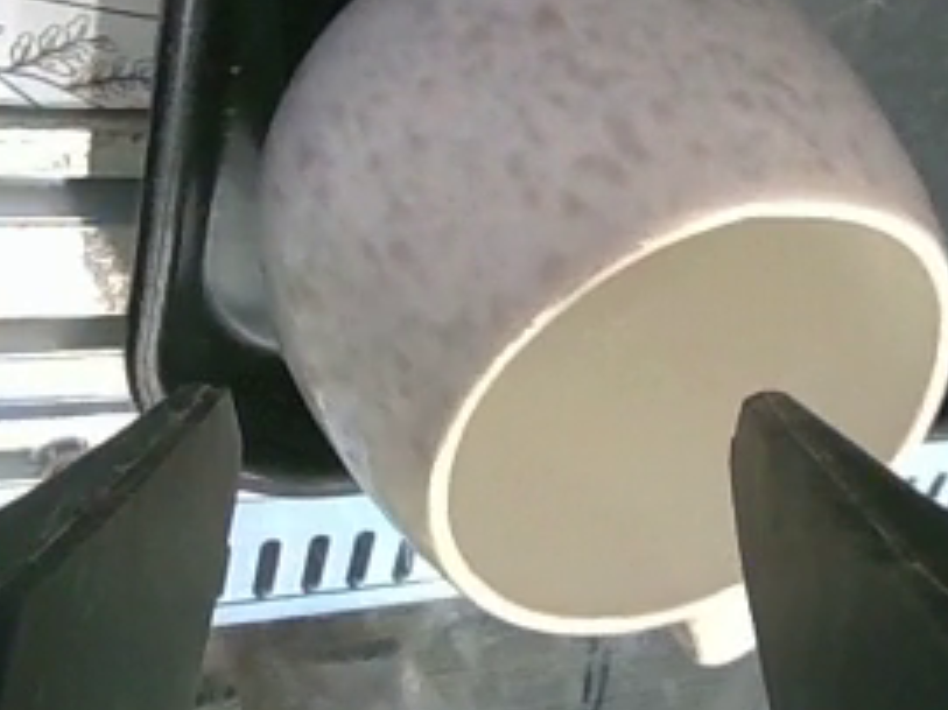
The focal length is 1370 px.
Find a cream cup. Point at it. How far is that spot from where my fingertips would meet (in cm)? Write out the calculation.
Where the fingertips would meet: pixel (477, 419), depth ≈ 14.9 cm
Cream cup: pixel (592, 250), depth ≈ 15.7 cm
Forward = object depth − fingertip depth = 15.7 − 14.9 = 0.8 cm
Right of the fingertips ≈ 1.3 cm
Down from the fingertips ≈ -1.9 cm
Distance = √(forward² + right² + down²) = √(0.8² + 1.3² + (-1.9)²) = 2.4 cm
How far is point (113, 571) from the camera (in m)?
0.107
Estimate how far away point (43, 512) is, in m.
0.106
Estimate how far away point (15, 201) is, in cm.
22.6
